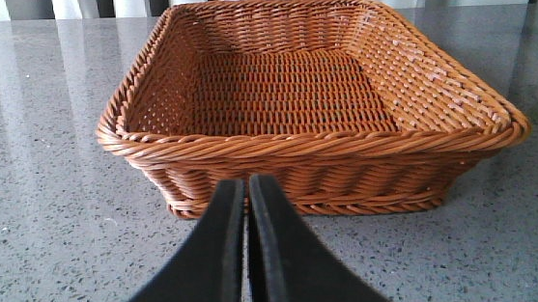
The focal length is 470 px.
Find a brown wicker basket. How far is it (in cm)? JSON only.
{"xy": [325, 95], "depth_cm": 44.4}
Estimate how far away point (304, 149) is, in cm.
24.3
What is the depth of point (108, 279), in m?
0.255
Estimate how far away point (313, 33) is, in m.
0.545
